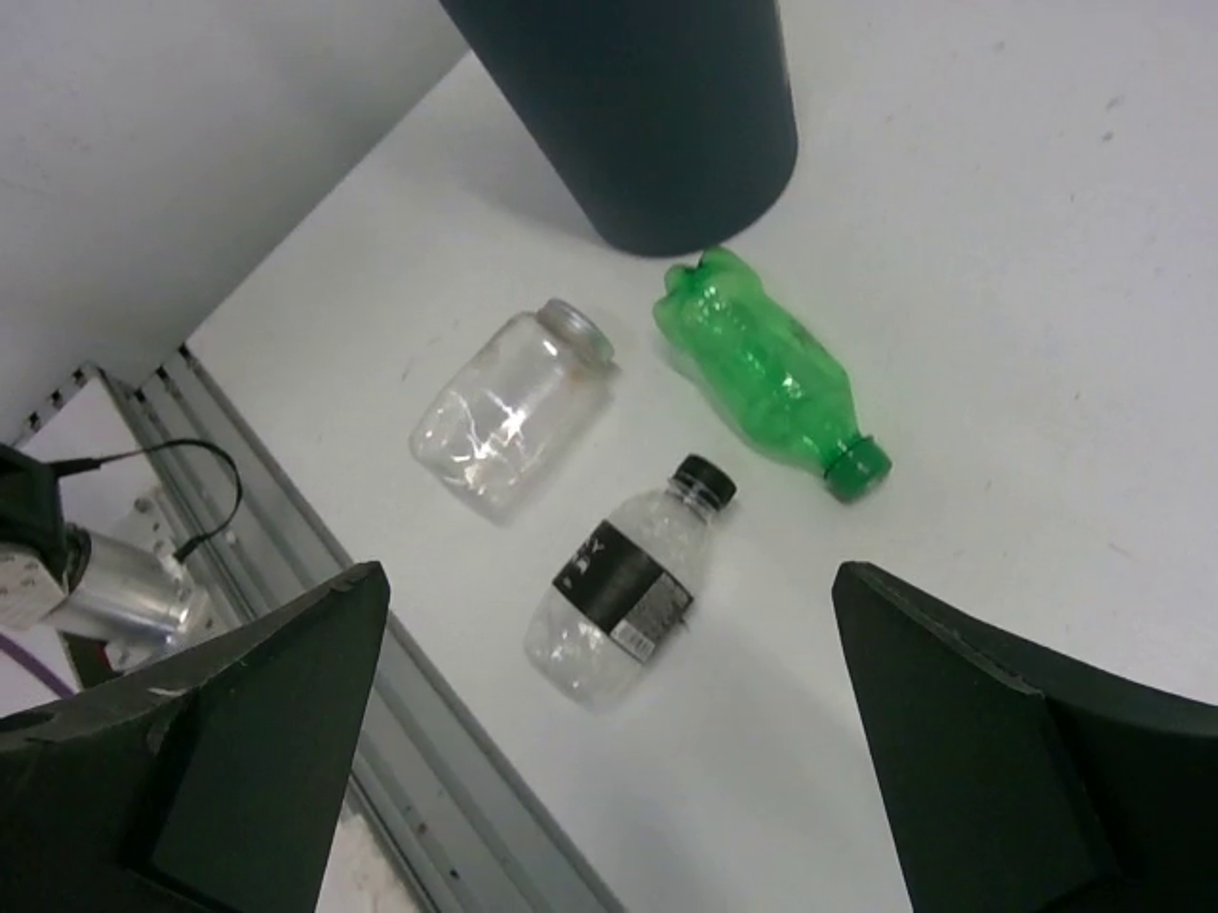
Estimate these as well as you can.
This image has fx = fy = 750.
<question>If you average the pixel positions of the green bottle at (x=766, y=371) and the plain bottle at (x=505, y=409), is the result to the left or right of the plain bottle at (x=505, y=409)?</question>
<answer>right</answer>
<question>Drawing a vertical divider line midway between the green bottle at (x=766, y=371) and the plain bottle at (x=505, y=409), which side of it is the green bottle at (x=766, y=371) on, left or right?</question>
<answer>right</answer>
